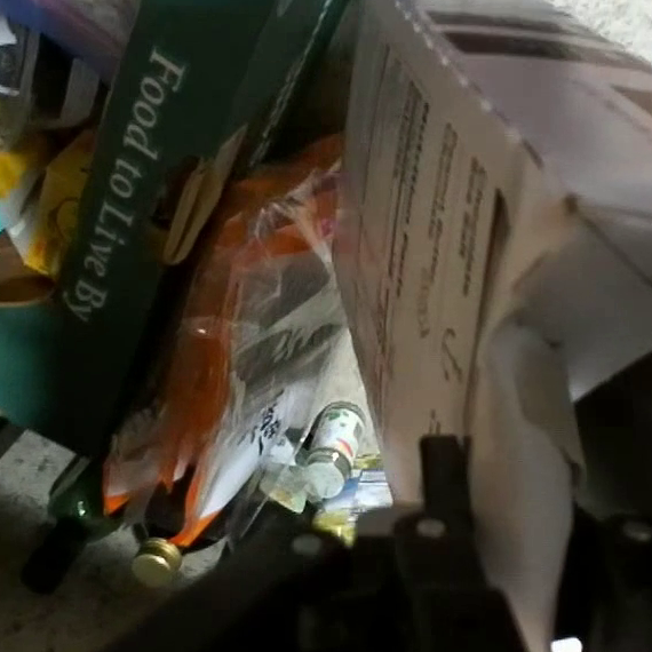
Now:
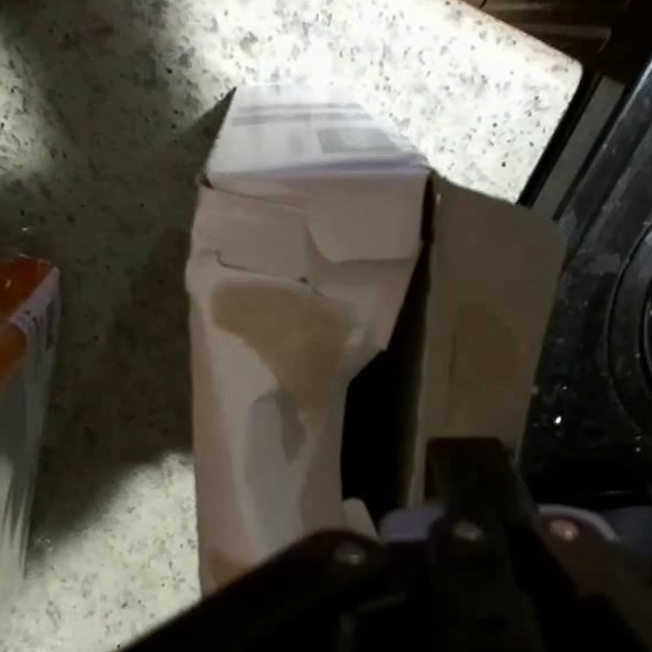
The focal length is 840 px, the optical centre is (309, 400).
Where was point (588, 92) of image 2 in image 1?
out of view
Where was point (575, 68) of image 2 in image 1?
out of view
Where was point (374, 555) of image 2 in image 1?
on the gripper
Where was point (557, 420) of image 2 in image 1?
out of view
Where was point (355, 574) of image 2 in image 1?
on the gripper
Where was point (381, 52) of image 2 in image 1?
out of view
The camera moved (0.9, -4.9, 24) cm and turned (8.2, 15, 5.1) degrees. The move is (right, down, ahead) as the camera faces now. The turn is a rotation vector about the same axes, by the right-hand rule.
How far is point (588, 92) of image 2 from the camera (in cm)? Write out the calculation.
Match in image 1: out of view, so can't triangulate
Depth ≈ 44.5 cm
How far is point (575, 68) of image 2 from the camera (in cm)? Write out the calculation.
Match in image 1: out of view, so can't triangulate
Depth ≈ 44.6 cm
